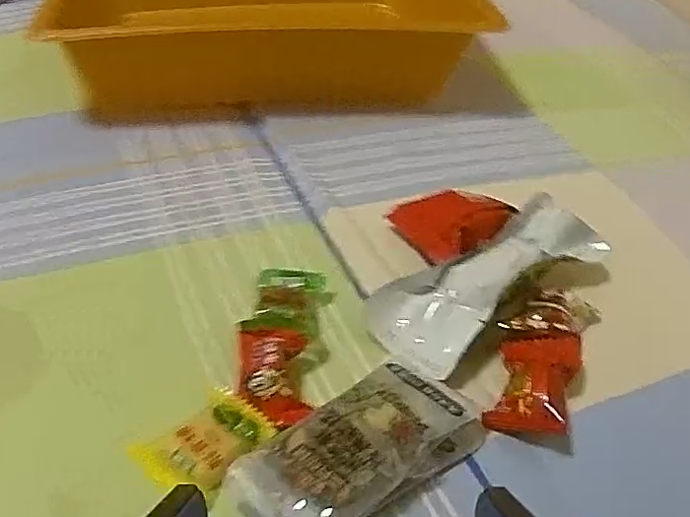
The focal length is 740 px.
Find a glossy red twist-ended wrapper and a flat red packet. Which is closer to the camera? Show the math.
Glossy red twist-ended wrapper: at (532, 384), depth ~ 27.0 cm
Flat red packet: at (448, 222), depth ~ 33.0 cm
Comparison: 27.0 < 33.0
Closer: glossy red twist-ended wrapper
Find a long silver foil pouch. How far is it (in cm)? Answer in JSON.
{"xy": [478, 286], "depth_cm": 29.9}
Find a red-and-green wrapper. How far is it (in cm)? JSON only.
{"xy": [281, 345], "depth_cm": 27.7}
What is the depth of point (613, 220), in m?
0.38
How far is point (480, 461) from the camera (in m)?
0.27
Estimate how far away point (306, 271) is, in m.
0.33
